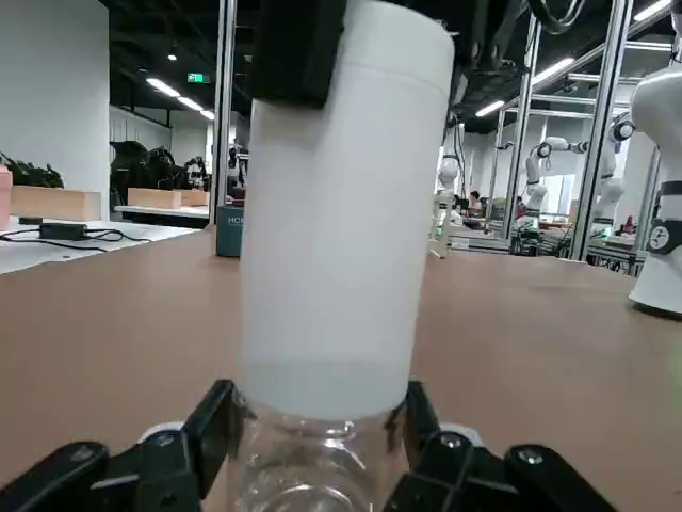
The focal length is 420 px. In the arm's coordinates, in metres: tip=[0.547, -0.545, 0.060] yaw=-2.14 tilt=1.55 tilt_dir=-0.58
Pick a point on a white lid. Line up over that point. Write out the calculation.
White lid: pixel (341, 213)
Where the gripper would land: below the picture
Offset right in the picture: about 0.003 m
Offset up in the picture: about -0.034 m, ignoring height (the point only appears above the landing spot because of the viewpoint)
Picture right, in the arm's axes = (cos(yaw), sin(yaw)) = (cos(-2.14), sin(-2.14)) = (-0.539, -0.842)
Picture up, in the arm's axes = (-sin(yaw), cos(yaw)) = (0.842, -0.539)
Move = offset right * picture right + offset up * picture up = 0.003 * (-0.539, -0.842) + (-0.034) * (0.842, -0.539) = (-0.030, 0.016) m
New position = tip + move = (0.547, -0.545) + (-0.030, 0.016) = (0.517, -0.529) m
Length of the move = sqrt((-0.030)^2 + 0.016^2) = 0.034 m
Lined up already (within 0.02 m)? 0.034 >= 0.02, so no
